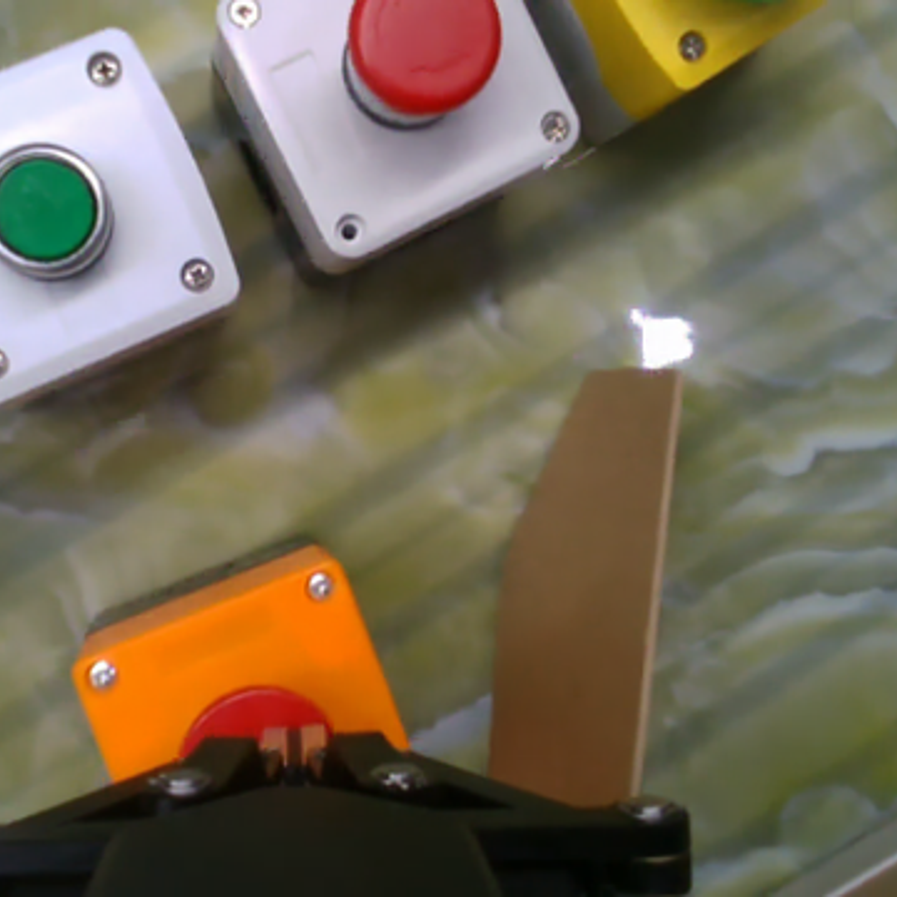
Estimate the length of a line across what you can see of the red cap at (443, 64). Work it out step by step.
Actual size: about 3.4 cm
Edges: (345, 64), (497, 64)
Apparent size = 497 - 345 = 152 px
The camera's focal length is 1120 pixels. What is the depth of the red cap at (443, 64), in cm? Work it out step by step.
Depth = focal length * actual size / apparent size = 1120 * 3.4 / 152 = 25.1 cm
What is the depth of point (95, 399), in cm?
33.7
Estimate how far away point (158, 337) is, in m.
0.273
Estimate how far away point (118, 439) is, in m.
0.339
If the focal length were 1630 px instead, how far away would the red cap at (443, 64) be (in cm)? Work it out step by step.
Depth = focal length * actual size / apparent size = 1630 * 3.4 / 152 = 36.5 cm
